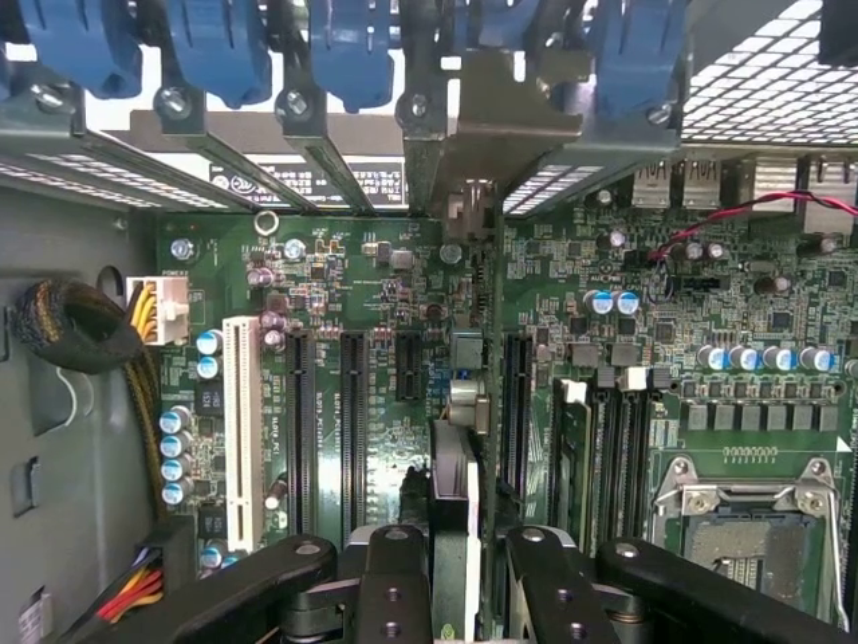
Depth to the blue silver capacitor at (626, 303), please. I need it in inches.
Approx. 8 inches
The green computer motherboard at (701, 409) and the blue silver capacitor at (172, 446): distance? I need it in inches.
Approx. 8 inches
